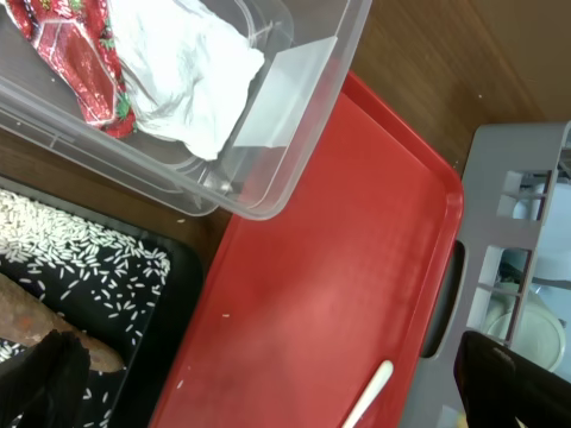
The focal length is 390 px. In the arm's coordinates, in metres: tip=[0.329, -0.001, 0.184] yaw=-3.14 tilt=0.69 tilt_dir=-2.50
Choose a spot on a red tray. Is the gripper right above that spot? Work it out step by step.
Red tray: pixel (314, 308)
Spot straight below the gripper: (107, 248)
Offset right in the picture ≈ 0.185 m
Offset up in the picture ≈ -0.073 m
Picture right, in the arm's axes = (cos(yaw), sin(yaw)) = (cos(-3.14), sin(-3.14)) = (-1.000, -0.002)
Picture up, in the arm's axes = (-sin(yaw), cos(yaw)) = (0.002, -1.000)
Move = offset right × picture right + offset up × picture up = 0.185 × (-1.000, -0.002) + (-0.073) × (0.002, -1.000) = (-0.185, 0.073) m
Goal = tip + move = (0.329, -0.001) + (-0.185, 0.073) = (0.144, 0.072) m
Length of the move = √((-0.185)² + 0.073²) = 0.199 m
Lined up (within 0.02 m)? 0.199 ≥ 0.02, so no
